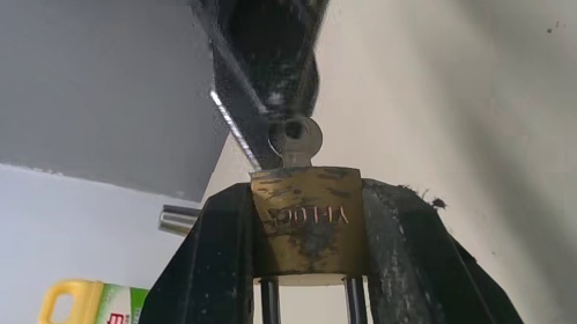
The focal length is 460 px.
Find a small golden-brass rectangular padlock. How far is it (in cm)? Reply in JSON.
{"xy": [310, 206], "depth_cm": 9.0}
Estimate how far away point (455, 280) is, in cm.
6.4
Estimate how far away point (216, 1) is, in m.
0.091
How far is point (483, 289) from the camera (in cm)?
6.5
